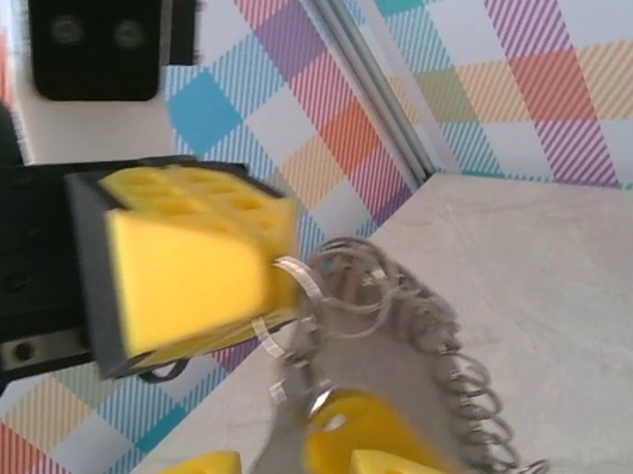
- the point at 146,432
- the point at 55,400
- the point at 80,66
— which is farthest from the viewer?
the point at 146,432

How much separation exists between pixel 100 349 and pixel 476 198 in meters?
0.707

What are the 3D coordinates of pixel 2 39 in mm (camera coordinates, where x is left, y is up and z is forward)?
(371, 232, 640)

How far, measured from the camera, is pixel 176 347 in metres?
0.124

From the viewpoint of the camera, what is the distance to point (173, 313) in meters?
0.119

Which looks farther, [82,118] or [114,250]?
[82,118]

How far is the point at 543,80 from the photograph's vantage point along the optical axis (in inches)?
25.49

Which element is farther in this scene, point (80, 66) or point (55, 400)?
point (55, 400)

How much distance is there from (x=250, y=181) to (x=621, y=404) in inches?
16.15

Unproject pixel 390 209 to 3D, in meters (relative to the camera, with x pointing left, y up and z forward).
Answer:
(-0.126, 0.046, 0.957)

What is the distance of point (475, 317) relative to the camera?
23.84 inches

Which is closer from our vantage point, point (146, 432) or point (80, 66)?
point (80, 66)

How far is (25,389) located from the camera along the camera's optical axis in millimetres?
705

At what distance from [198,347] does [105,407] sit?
0.723 metres

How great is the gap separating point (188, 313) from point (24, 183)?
0.076 m

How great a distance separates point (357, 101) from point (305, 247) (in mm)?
244

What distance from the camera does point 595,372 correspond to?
1.564 ft

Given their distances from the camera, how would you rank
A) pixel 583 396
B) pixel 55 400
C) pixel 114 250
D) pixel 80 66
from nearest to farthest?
pixel 114 250
pixel 80 66
pixel 583 396
pixel 55 400

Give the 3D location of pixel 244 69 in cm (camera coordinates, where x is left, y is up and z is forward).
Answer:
(10.2, 23.6, 79.0)

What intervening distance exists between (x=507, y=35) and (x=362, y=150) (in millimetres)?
312

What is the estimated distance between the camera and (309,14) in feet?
2.705

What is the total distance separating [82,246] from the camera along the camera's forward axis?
0.144m

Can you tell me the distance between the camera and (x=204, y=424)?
0.720 m
